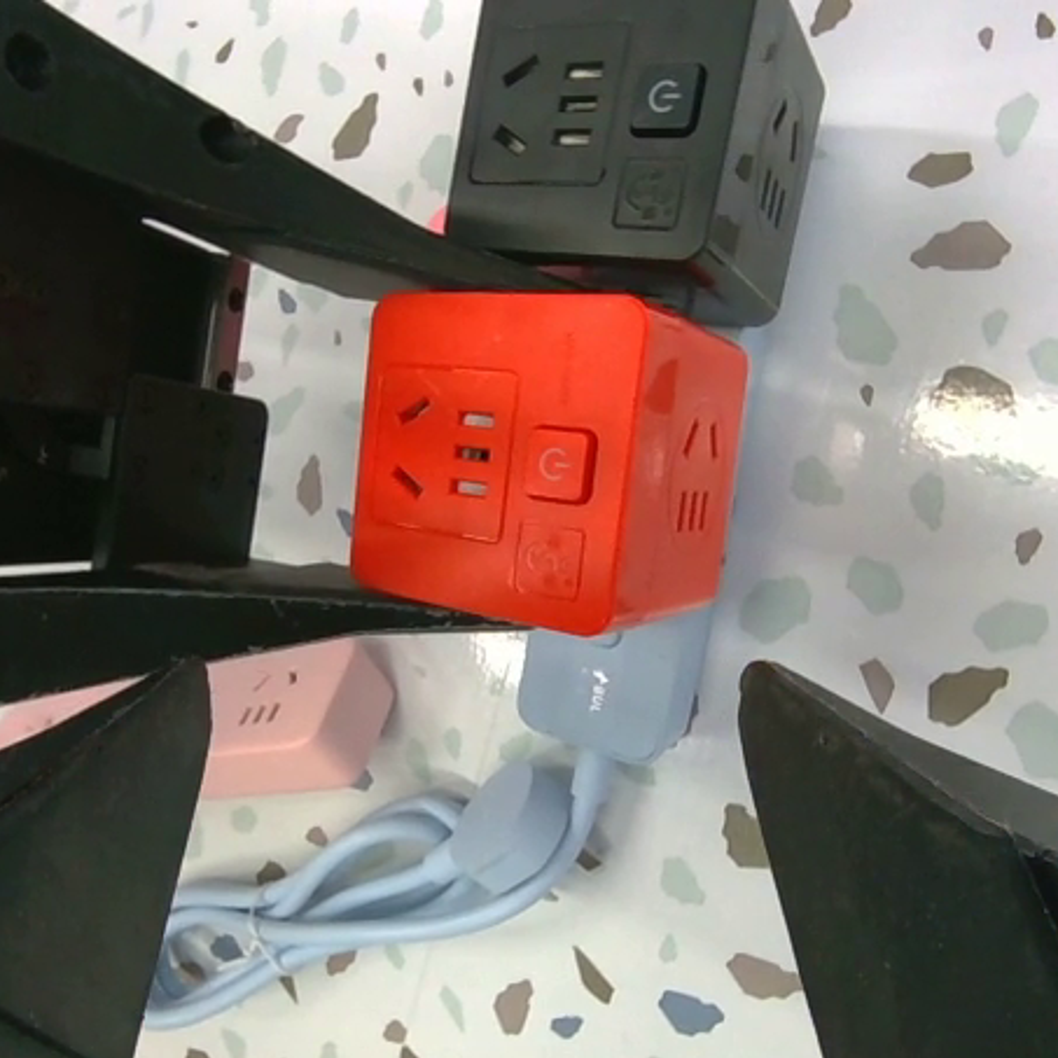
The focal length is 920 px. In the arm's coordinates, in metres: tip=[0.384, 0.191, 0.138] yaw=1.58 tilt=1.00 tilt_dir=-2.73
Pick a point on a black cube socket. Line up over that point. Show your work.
Black cube socket: at (636, 150)
Going straight down, the gripper lands at: (691, 646)
Gap right in the picture: about 0.014 m (measured parallel to the ground, though from here the point appears left of the landing spot)
Gap up in the picture: about 0.098 m
Picture right, in the arm's axes = (cos(yaw), sin(yaw)) = (cos(1.58), sin(1.58)) = (-0.009, 1.000)
Picture up, in the arm's axes = (-sin(yaw), cos(yaw)) = (-1.000, -0.009)
Move = gap right * picture right + gap up * picture up = 0.014 * (-0.009, 1.000) + 0.098 * (-1.000, -0.009) = (-0.098, 0.013) m
New position = tip + move = (0.384, 0.191) + (-0.098, 0.013) = (0.286, 0.204) m
Distance to move = sqrt((-0.098)^2 + 0.013^2) = 0.099 m
Already lined up (within 0.02 m)? 0.099 >= 0.02, so no
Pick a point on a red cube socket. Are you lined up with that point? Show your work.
Red cube socket: at (547, 456)
Going straight down, the gripper lands at: (691, 646)
Gap right in the picture: about 0.005 m (measured parallel to the ground, though from here the point appears left of the landing spot)
Gap up in the picture: about 0.038 m
Picture right, in the arm's axes = (cos(yaw), sin(yaw)) = (cos(1.58), sin(1.58)) = (-0.009, 1.000)
Picture up, in the arm's axes = (-sin(yaw), cos(yaw)) = (-1.000, -0.009)
Move = gap right * picture right + gap up * picture up = 0.005 * (-0.009, 1.000) + 0.038 * (-1.000, -0.009) = (-0.038, 0.005) m
New position = tip + move = (0.384, 0.191) + (-0.038, 0.005) = (0.346, 0.196) m
Distance to move = sqrt((-0.038)^2 + 0.005^2) = 0.038 m
Lined up (within 0.02 m)? 0.038 >= 0.02, so no
